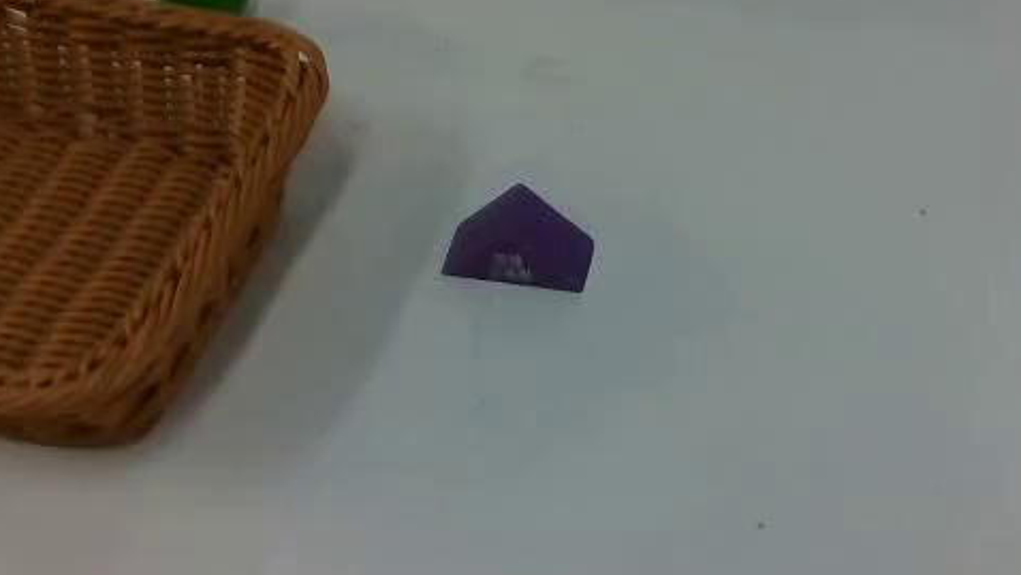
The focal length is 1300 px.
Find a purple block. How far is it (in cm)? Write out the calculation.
Pixel: (520, 242)
Edge pixels: (458, 227), (592, 245)
Size in the image = sqrt((592 - 458)**2 + (245 - 227)**2) = 135 px
Real size ~ 5.4 cm
Distance = focal length * real size / size in the image = 1300 * 5.4 / 135 = 52.0 cm
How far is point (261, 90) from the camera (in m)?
0.524
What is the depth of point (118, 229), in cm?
52.5
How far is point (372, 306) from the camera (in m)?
0.513
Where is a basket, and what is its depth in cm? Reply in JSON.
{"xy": [285, 99], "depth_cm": 49.5}
